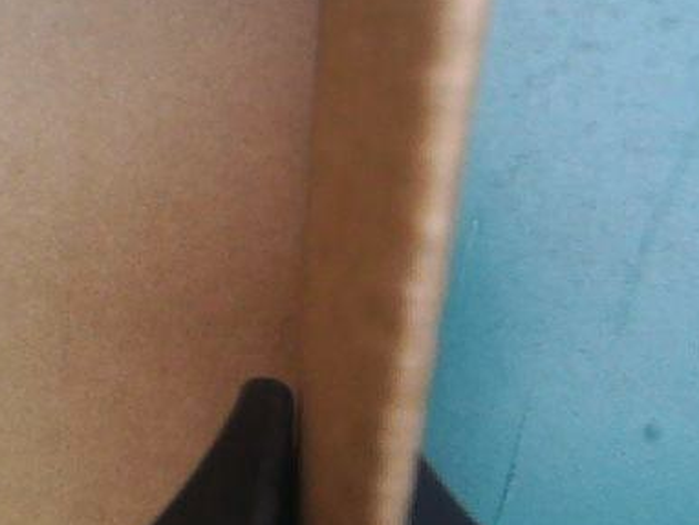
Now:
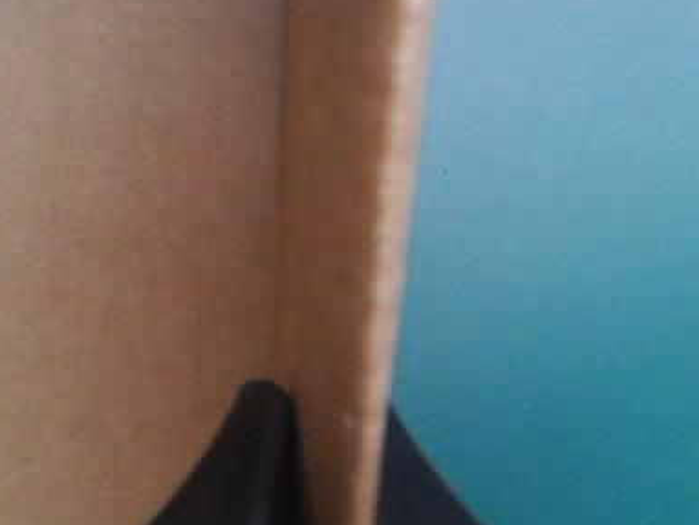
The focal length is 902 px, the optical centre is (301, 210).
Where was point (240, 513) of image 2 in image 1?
on the gripper
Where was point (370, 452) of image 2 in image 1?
on the gripper
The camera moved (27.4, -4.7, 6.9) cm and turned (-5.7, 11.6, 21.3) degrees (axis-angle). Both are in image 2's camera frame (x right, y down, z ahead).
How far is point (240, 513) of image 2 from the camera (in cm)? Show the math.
In image 1: it moves with the camera, so can't triangulate
Depth by eye ≈ 8.5 cm
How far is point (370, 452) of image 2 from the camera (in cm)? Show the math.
In image 1: it moves with the camera, so can't triangulate
Depth by eye ≈ 9.6 cm
